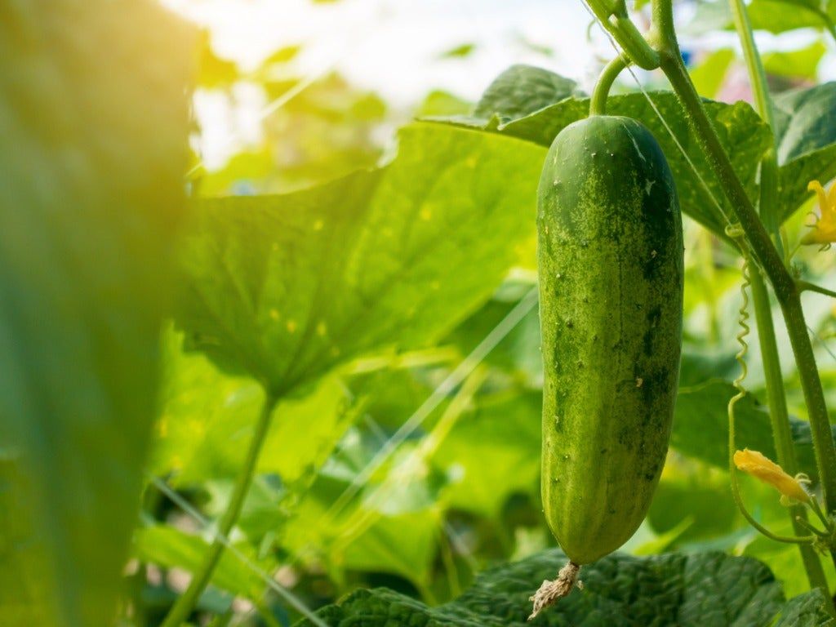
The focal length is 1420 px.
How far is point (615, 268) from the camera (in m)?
0.422
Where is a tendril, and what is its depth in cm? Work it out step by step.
Position in the image: (740, 393)
Opposite edges: (731, 225), (763, 534)
Apparent size = sqrt((763 - 731)^2 + (534 - 225)^2) = 311 px
Actual size ≈ 10.9 cm
Distance from the camera = focal length * actual size / apparent size = 1420 * 10.9 / 311 = 49.8 cm
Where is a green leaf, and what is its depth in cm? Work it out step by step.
Position in the image: (358, 256)
Opposite edges: (185, 329), (536, 179)
Apparent size = sqrt((536 - 185)^2 + (329 - 179)^2) = 382 px
Actual size ≈ 16.7 cm
Distance from the camera = focal length * actual size / apparent size = 1420 * 16.7 / 382 = 62.1 cm
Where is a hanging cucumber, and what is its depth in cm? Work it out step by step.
Position in the image: (606, 333)
Opposite edges: (569, 590), (616, 118)
Apparent size = sqrt((616 - 569)^2 + (590 - 118)^2) = 474 px
Actual size ≈ 14.3 cm
Distance from the camera = focal length * actual size / apparent size = 1420 * 14.3 / 474 = 42.8 cm
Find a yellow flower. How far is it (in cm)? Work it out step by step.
Position in the image: (771, 474)
Opposite edges: (735, 451), (809, 499)
Apparent size = sqrt((809 - 735)^2 + (499 - 451)^2) = 88 px
Actual size ≈ 2.9 cm
Distance from the camera = focal length * actual size / apparent size = 1420 * 2.9 / 88 = 46.8 cm
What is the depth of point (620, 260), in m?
0.421
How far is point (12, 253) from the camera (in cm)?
27.2
